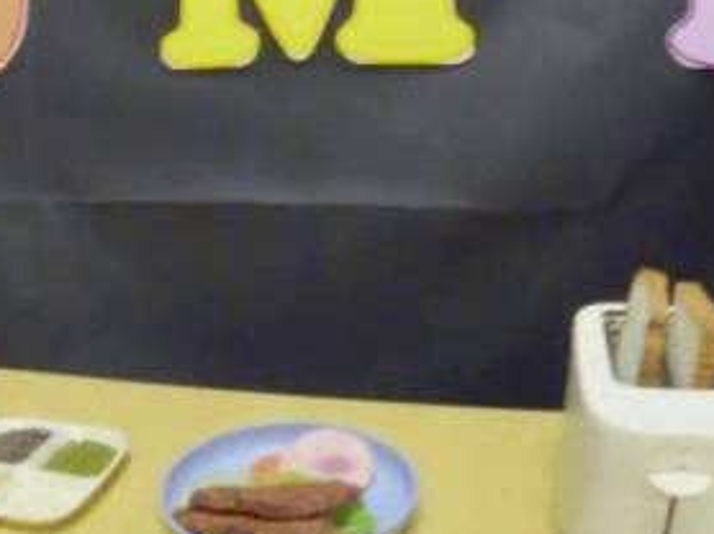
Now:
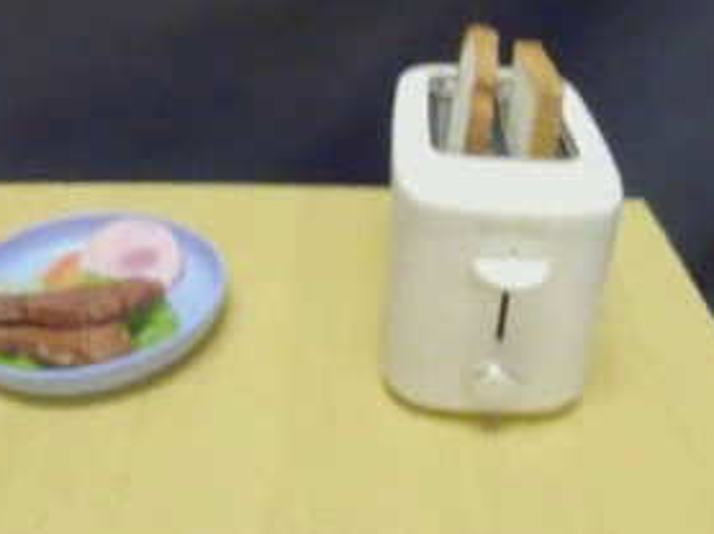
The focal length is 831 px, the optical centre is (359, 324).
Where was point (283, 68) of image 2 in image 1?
[461, 295]
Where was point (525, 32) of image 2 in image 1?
[685, 272]
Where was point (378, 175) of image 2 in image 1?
[553, 401]
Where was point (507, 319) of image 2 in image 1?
[672, 522]
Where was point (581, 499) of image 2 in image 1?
out of view
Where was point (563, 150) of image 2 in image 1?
out of view
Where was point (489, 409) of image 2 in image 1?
out of view
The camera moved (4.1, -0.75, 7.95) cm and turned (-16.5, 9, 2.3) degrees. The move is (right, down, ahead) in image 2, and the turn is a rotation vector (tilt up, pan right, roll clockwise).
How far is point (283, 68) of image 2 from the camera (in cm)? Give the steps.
In image 1: (461, 295)
Lens distortion: too large to triangulate
Depth ≈ 77.4 cm
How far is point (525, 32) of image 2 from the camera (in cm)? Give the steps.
In image 1: (685, 272)
Lens distortion: too large to triangulate
Depth ≈ 76.1 cm
